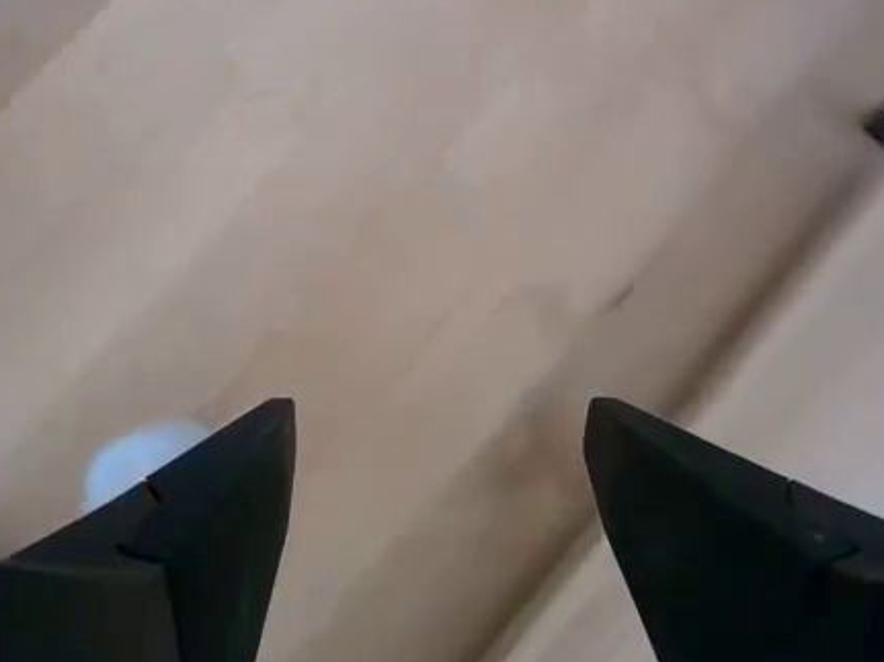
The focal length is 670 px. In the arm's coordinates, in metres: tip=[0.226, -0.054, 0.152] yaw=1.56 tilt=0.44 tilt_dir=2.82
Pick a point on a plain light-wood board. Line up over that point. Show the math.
Plain light-wood board: pixel (405, 183)
Going straight down, the gripper lands at: (345, 395)
Error right in the image: about 0.024 m
Error up in the image: about 0.088 m
Image right, in the arm's axes = (cos(yaw), sin(yaw)) = (cos(1.56), sin(1.56)) = (0.011, 1.000)
Image up, in the arm's axes = (-sin(yaw), cos(yaw)) = (-1.000, 0.011)
Move = error right * image right + error up * image up = 0.024 * (0.011, 1.000) + 0.088 * (-1.000, 0.011) = (-0.088, 0.025) m
Target = tip + move = (0.226, -0.054) + (-0.088, 0.025) = (0.138, -0.029) m
Distance to move = sqrt((-0.088)^2 + 0.025^2) = 0.091 m
Lined up before the move (within 0.02 m)? 0.091 >= 0.02, so no
